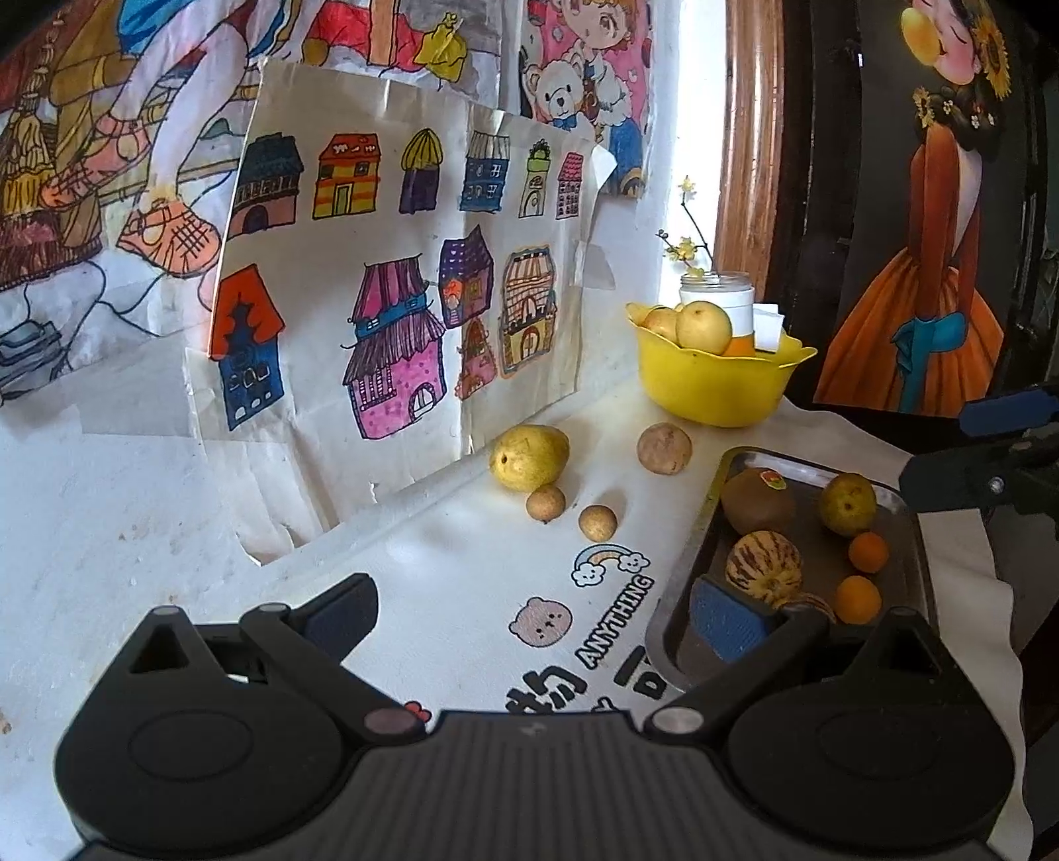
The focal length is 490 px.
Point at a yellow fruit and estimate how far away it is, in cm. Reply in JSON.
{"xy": [531, 455], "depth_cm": 36.9}
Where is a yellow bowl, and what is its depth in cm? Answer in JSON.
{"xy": [700, 387], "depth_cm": 46.9}
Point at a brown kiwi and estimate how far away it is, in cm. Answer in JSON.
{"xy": [755, 497], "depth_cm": 33.8}
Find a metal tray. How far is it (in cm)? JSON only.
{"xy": [678, 656], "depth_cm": 26.1}
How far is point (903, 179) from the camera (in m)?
0.598
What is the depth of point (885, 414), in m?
0.850
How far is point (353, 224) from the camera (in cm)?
23.3
